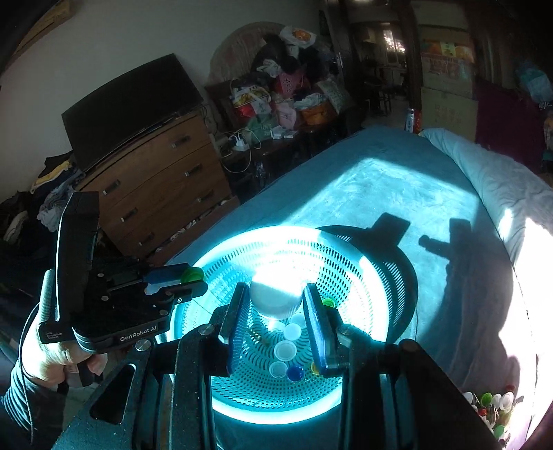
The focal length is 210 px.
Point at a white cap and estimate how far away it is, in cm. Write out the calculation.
Location: (277, 299)
Edges: (269, 317), (284, 264)
Apparent size = √((284 - 269)² + (317 - 264)²) = 55 px
True size ≈ 3.4 cm
Depth = focal length · true size / apparent size = 210 · 3.4 / 55 = 13.0 cm
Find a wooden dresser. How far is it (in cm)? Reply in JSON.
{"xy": [156, 183], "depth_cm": 97.8}
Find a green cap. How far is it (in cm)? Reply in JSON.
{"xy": [192, 274], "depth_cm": 21.5}
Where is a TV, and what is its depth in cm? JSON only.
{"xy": [128, 104], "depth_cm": 86.8}
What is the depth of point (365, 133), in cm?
97.7
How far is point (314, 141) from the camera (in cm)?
152.8
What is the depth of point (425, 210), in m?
0.52
